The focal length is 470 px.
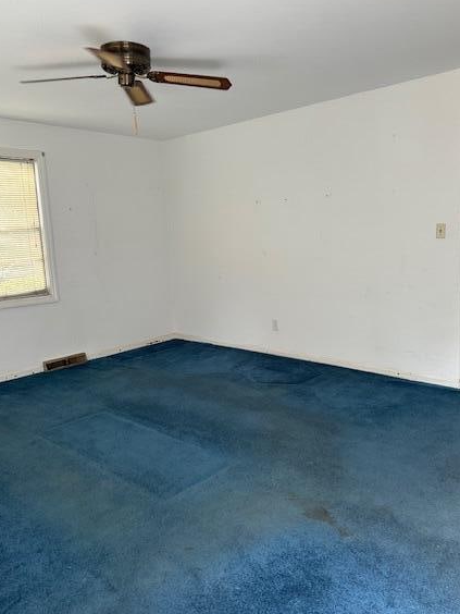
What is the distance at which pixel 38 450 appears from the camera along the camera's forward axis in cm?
314

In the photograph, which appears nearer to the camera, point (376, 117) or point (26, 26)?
point (26, 26)

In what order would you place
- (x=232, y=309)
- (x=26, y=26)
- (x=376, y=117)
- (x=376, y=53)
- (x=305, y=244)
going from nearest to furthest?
(x=26, y=26), (x=376, y=53), (x=376, y=117), (x=305, y=244), (x=232, y=309)

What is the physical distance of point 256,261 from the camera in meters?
5.08

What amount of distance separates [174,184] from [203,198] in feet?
1.72

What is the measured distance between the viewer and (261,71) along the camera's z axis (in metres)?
3.28

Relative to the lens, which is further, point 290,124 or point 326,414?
point 290,124

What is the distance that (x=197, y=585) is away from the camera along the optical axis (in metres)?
1.88

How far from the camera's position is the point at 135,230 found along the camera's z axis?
18.5ft

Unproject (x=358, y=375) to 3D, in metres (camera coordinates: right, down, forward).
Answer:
(1.16, 0.61, 4.27)

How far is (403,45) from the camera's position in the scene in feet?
9.53

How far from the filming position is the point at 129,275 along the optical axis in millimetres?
5632

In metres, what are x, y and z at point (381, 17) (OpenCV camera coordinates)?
(0.80, -1.54, 2.50)

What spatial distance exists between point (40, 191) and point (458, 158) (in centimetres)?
380

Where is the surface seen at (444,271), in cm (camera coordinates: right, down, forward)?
(170, -28, 373)

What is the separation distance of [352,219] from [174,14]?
7.88ft

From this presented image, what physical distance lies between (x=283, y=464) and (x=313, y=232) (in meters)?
2.44

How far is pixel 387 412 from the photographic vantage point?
344 cm

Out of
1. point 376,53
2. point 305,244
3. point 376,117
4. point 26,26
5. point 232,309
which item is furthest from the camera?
point 232,309

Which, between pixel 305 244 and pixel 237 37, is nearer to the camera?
pixel 237 37

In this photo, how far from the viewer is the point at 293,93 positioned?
3872 mm

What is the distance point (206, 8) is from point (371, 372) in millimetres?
3174

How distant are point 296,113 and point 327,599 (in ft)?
13.0
